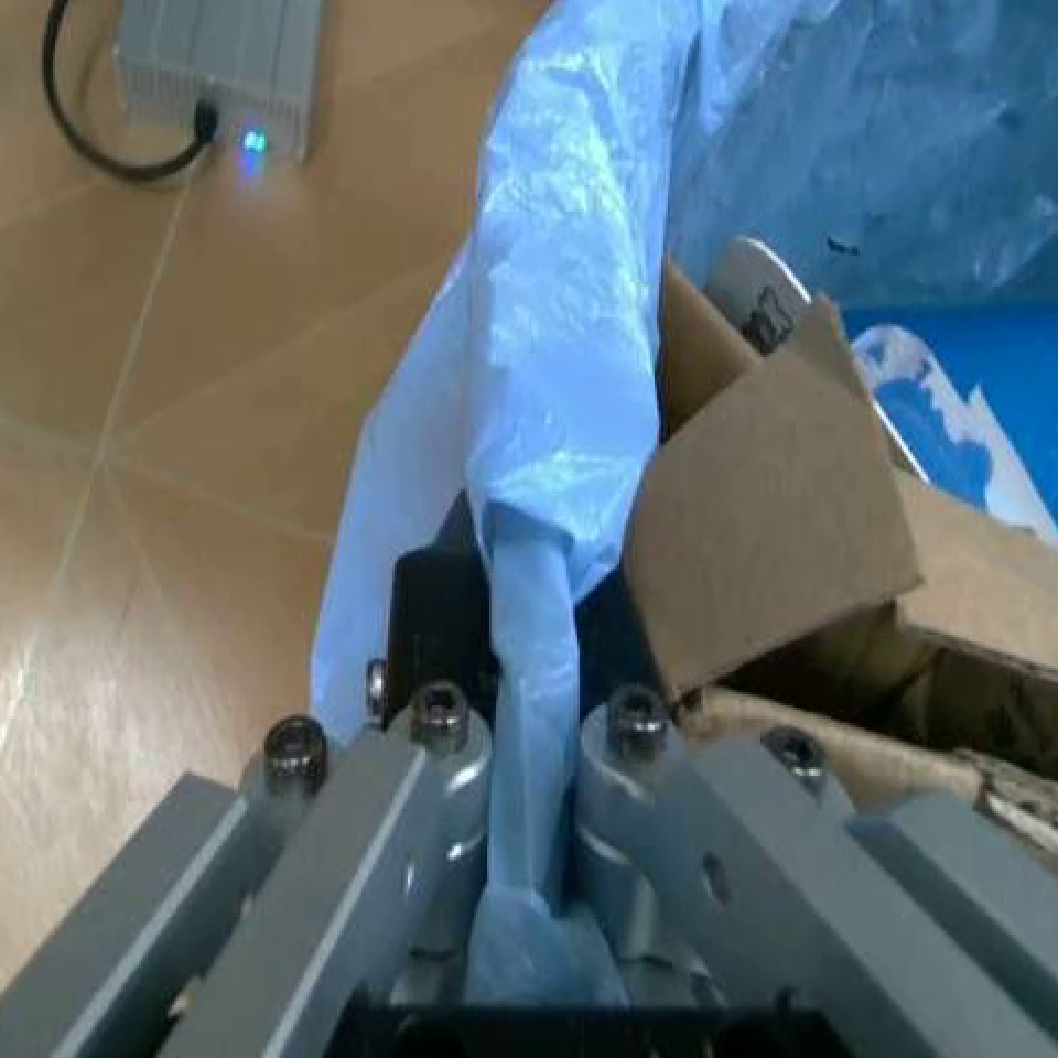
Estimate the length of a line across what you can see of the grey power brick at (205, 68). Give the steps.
Real size: about 13.3 cm
Edge pixels: (118, 59), (313, 80)
Size in the image = sqrt((313 - 118)^2 + (80 - 59)^2) = 196 px
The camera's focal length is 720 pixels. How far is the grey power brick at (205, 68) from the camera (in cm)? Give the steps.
Depth = focal length * real size / size in the image = 720 * 13.3 / 196 = 48.9 cm
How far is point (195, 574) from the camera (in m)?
0.45
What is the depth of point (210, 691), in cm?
43.8
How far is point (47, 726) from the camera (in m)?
0.41
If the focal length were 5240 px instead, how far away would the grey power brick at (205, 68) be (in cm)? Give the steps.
Depth = focal length * real size / size in the image = 5240 * 13.3 / 196 = 355.6 cm
